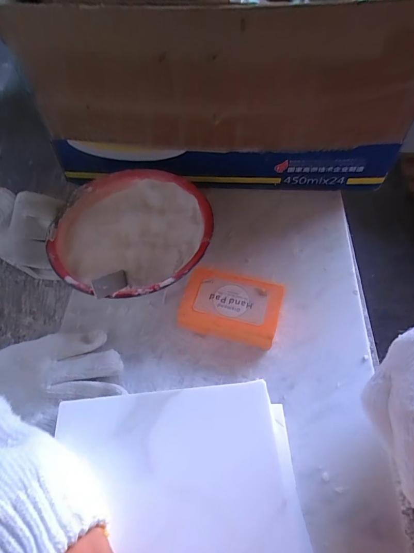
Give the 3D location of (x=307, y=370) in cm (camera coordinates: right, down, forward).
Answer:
(9.3, 8.7, 31.7)

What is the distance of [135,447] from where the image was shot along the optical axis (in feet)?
0.764

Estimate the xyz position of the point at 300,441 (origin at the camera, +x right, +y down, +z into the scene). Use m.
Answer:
(0.078, 0.137, 0.285)

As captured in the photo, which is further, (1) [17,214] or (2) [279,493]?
(1) [17,214]

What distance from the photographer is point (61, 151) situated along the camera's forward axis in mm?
413

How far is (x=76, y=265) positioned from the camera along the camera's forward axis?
0.345m

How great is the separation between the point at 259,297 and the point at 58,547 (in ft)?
0.750

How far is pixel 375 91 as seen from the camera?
1.040 feet

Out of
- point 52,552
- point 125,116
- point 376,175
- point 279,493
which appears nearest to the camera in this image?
point 52,552

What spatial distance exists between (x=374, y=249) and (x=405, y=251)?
100 millimetres

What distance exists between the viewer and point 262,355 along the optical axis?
32.7cm

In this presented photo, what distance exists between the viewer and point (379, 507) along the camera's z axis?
255mm

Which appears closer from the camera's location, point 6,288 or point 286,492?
point 286,492

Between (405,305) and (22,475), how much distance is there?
4.041ft

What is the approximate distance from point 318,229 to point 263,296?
5.32 inches

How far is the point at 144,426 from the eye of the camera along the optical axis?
240mm

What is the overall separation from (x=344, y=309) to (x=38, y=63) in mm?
382

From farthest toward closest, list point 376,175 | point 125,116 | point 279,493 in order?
point 376,175 > point 125,116 > point 279,493

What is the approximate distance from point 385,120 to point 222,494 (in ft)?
1.204

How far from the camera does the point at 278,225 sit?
0.417m

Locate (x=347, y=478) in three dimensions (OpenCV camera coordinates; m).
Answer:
(0.110, 0.157, 0.267)

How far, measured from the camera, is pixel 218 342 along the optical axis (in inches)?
13.09

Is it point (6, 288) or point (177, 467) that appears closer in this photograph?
point (177, 467)
